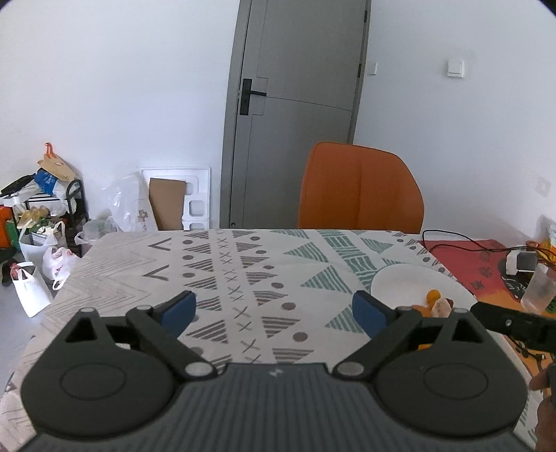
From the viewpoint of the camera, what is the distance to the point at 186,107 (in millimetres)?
1372

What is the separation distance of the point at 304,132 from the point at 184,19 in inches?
43.26

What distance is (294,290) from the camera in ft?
1.204

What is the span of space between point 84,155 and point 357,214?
5.477 ft

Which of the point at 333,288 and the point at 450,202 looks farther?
the point at 450,202

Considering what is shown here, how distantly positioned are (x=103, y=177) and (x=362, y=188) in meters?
1.565

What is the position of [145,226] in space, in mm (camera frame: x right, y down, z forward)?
(-773, -35, 1399)

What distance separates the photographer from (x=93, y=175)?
138.6cm

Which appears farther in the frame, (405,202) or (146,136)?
(146,136)

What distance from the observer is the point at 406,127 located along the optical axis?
3.813ft

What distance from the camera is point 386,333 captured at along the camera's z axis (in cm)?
7.6

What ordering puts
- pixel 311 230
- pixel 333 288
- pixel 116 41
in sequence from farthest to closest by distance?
pixel 116 41 > pixel 311 230 > pixel 333 288

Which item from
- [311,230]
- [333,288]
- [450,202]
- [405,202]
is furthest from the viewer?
[450,202]

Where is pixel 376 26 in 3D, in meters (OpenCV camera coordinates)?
(0.671, -1.383, 1.225)

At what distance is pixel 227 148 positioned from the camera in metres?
1.545

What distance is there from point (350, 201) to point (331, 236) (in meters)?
0.321

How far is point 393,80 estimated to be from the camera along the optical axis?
1196 mm

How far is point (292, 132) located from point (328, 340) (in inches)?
59.71

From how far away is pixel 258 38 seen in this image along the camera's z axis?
1248 mm

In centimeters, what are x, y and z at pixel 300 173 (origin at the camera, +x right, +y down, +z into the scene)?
(16.6, -40.4, 173.7)

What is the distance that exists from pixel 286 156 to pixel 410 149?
804 millimetres

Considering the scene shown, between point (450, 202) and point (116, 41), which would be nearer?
point (450, 202)

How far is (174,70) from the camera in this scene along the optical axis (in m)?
1.240
